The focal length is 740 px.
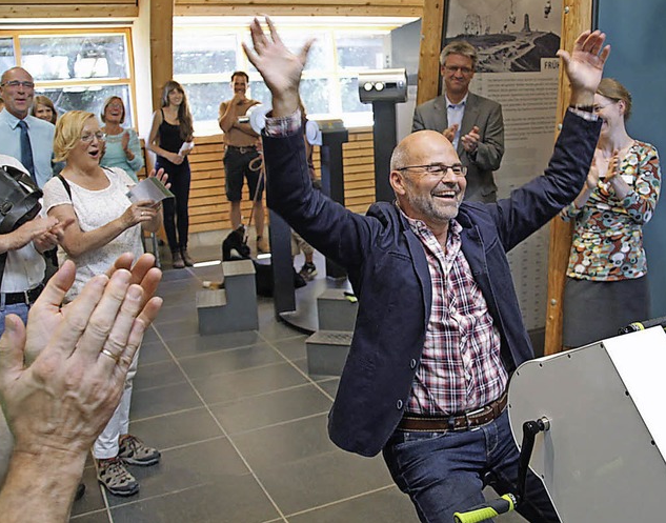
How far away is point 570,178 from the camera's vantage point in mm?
2302

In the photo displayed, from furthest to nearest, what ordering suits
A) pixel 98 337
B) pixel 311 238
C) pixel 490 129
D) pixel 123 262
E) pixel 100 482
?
pixel 490 129, pixel 100 482, pixel 311 238, pixel 123 262, pixel 98 337

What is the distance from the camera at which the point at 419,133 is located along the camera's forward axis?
2193 mm

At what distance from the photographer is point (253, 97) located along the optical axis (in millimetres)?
9470

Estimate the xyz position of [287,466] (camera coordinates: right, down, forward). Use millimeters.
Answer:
(-203, 920, 3299)

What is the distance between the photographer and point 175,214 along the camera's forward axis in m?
7.58

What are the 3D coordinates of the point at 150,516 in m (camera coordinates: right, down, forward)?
(-0.74, 1.03, 2.98)

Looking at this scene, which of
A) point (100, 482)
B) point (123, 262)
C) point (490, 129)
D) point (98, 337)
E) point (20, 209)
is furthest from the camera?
point (490, 129)

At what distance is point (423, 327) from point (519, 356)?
0.33 m

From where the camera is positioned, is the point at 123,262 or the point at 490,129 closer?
the point at 123,262

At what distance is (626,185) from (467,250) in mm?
1148

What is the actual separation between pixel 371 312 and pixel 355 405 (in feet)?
0.86

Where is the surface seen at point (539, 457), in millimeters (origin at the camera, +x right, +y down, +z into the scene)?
(420, 398, 1496)

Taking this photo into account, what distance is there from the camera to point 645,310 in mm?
3140

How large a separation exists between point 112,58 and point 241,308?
4.81 meters

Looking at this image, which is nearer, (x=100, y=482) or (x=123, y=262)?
(x=123, y=262)

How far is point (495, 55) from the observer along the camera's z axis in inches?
160

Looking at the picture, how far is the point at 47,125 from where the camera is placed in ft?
15.0

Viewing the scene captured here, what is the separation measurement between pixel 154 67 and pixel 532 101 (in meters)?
4.81

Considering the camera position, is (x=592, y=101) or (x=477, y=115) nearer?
(x=592, y=101)

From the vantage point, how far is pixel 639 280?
3120 millimetres

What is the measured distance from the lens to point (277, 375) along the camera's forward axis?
4.46 metres

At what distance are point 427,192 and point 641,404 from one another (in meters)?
1.03
